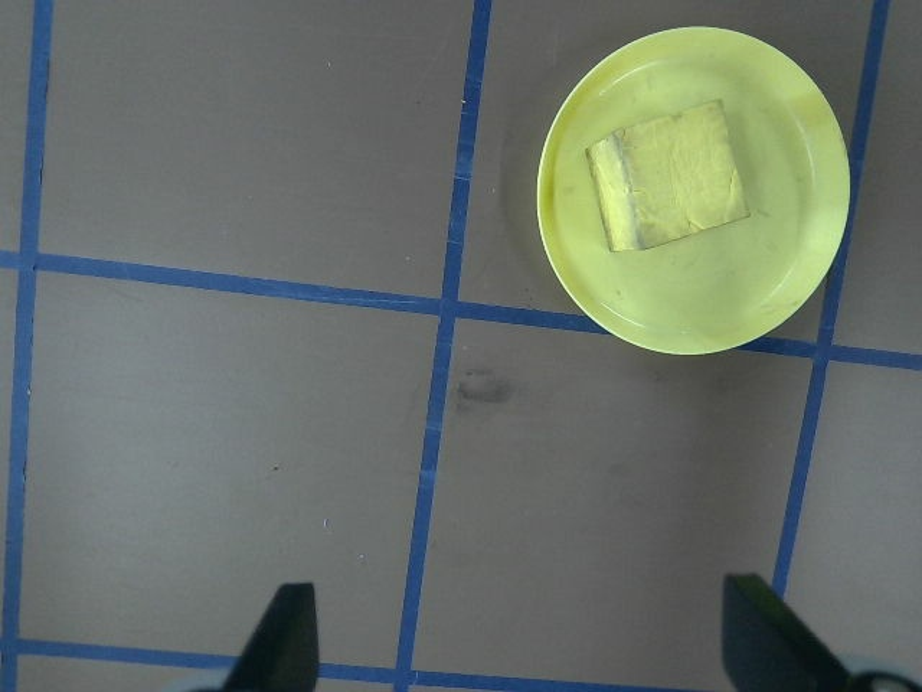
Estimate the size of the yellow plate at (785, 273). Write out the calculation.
True size ≈ 18.4 cm
Opposite edges: (692, 28), (692, 353)
Apparent size = 353 - 28 = 325 px
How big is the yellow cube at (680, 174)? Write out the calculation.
True size ≈ 7.2 cm
Opposite edges: (599, 195), (734, 161)
Apparent size = √((734 - 599)² + (195 - 161)²) = 139 px
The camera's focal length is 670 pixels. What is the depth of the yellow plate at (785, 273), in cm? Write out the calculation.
Depth = focal length · true size / apparent size = 670 · 18.4 / 325 = 37.9 cm
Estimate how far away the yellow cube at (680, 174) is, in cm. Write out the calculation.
Depth = focal length · true size / apparent size = 670 · 7.2 / 139 = 34.7 cm
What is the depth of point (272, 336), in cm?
39.4
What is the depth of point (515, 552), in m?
0.421
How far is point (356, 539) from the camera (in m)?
0.413
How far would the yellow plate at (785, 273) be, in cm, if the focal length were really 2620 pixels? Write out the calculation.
Depth = focal length · true size / apparent size = 2620 · 18.4 / 325 = 148.3 cm
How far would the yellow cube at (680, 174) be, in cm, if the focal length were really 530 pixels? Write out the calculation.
Depth = focal length · true size / apparent size = 530 · 7.2 / 139 = 27.5 cm
